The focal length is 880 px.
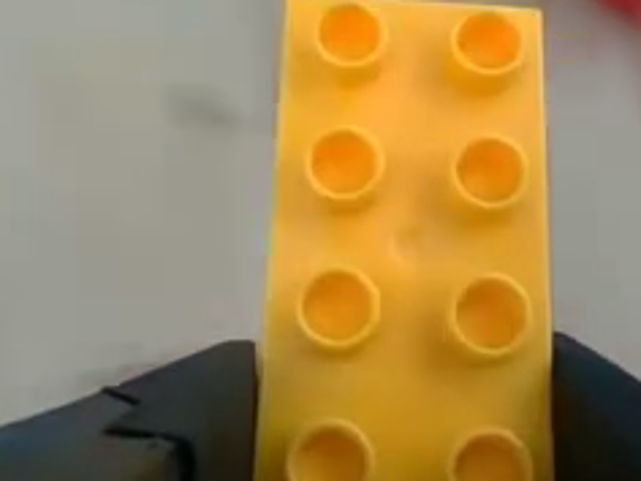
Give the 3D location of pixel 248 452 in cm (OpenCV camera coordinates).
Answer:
(-0.7, 2.1, 8.9)

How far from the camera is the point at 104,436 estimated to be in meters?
0.078

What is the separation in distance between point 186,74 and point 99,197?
0.031 meters

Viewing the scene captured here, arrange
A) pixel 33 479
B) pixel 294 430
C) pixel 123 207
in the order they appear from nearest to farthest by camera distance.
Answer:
1. pixel 33 479
2. pixel 294 430
3. pixel 123 207

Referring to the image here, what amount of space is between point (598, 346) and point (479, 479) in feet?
0.268

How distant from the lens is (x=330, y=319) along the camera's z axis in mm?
96

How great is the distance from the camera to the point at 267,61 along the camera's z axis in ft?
0.591

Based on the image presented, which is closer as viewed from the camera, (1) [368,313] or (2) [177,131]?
(1) [368,313]

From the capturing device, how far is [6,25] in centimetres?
18.4

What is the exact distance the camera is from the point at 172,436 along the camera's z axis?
76mm

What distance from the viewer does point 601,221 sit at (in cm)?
17.0

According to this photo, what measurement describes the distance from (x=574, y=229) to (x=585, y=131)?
0.020 m

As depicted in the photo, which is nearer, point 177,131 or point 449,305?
point 449,305

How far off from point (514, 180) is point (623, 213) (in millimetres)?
79

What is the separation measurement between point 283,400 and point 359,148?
0.030 metres

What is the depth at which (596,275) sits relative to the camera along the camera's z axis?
16.7 centimetres

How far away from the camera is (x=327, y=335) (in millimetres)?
95

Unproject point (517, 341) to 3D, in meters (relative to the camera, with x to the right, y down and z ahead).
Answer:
(0.021, 0.011, 0.093)

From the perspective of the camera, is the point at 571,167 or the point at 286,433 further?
the point at 571,167

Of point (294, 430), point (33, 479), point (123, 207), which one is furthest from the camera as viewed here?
point (123, 207)

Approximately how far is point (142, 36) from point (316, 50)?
0.089 metres

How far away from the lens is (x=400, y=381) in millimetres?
93

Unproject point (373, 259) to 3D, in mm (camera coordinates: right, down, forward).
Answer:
(6, 2, 97)
